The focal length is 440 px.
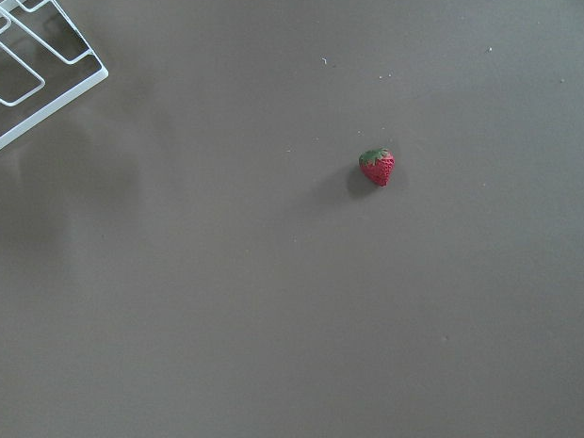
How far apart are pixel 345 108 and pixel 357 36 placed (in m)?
0.08

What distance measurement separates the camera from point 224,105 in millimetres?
449

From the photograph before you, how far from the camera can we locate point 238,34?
46.3 cm

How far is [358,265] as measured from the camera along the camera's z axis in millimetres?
422

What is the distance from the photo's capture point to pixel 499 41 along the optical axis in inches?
18.29

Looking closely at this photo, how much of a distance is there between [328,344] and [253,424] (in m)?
0.10

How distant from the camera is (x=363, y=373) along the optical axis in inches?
15.95

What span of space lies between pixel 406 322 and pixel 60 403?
12.91 inches

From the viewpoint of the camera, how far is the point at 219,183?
43.5cm

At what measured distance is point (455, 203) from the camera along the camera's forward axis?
0.43 metres

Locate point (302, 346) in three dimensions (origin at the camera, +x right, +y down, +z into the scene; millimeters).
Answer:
(10, 119, 409)

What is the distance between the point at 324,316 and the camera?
1.357 feet

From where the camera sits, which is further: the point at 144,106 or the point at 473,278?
the point at 144,106

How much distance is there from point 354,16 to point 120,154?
0.28 metres

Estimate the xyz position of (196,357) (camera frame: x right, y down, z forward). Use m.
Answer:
(-0.089, 0.129, 0.406)

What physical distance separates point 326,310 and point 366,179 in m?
0.14

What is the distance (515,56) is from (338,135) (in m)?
0.21

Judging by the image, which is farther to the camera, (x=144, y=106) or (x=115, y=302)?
(x=144, y=106)

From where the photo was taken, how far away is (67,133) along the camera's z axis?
44.2 cm

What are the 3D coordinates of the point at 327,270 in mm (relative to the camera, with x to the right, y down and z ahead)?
(34, 50, 421)
